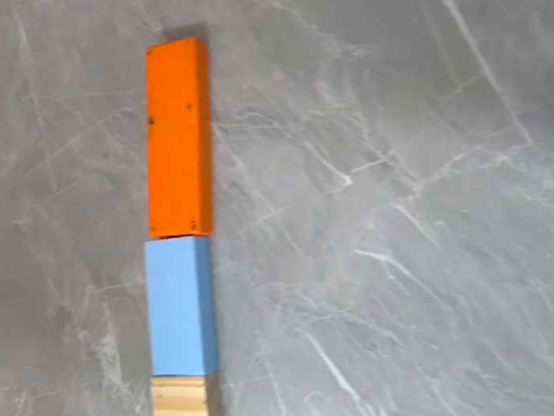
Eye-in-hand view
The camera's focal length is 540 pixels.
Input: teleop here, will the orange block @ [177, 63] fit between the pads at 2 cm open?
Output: No
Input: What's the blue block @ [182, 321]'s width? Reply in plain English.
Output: From the image, the width of the blue block @ [182, 321] is estimated at 3.2 cm.
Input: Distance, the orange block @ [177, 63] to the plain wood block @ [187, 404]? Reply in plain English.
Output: The segment joining the orange block @ [177, 63] and the plain wood block @ [187, 404] has a length of 15.0 cm.
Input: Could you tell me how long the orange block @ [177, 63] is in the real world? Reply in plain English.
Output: Lengthwise, the orange block @ [177, 63] comes in at around 8.8 cm.
